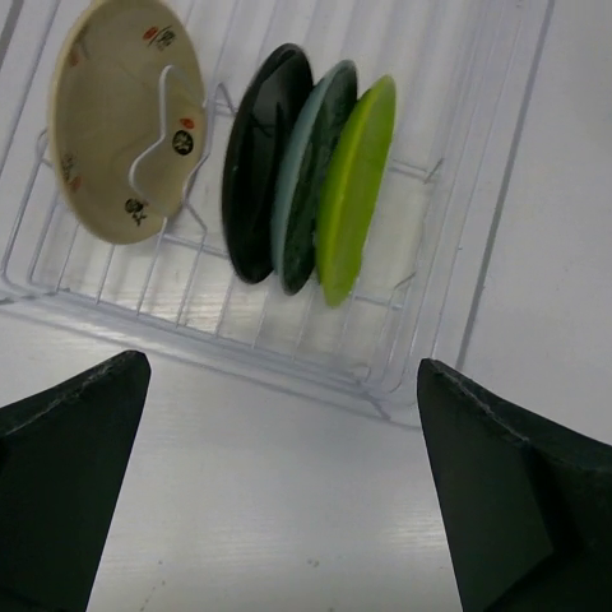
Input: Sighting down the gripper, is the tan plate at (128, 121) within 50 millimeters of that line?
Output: no
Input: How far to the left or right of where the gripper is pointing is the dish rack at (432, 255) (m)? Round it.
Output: right 0.11 meters
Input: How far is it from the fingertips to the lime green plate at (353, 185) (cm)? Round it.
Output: 16 centimeters
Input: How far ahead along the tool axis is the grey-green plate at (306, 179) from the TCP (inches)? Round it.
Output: 6 inches
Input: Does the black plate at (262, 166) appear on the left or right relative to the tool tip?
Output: left
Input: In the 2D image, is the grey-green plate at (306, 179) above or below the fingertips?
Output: above
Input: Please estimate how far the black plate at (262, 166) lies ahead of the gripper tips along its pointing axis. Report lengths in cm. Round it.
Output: 16 centimeters
